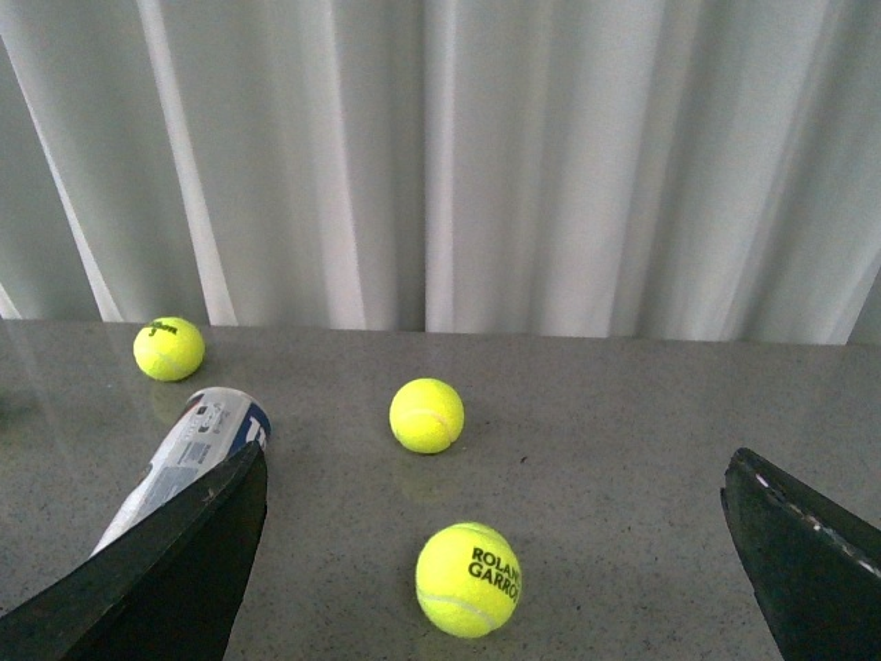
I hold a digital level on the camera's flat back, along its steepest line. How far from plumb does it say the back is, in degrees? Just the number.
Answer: 29
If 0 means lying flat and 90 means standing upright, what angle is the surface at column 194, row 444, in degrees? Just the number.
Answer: 6
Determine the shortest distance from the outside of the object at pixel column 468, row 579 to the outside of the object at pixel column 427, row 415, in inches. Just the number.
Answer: 5
